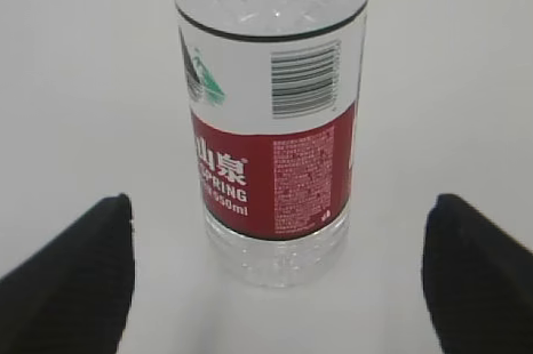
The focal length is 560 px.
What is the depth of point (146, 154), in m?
0.305
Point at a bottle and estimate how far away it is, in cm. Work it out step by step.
Position in the image: (292, 102)
Edges: (184, 65), (360, 65)
Size in pixels = 360 - 184 = 176 px
True size: about 5.6 cm
Distance from the camera = focal length * true size / size in pixels = 560 * 5.6 / 176 = 17.8 cm
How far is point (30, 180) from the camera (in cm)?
29.1
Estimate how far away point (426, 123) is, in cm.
32.1
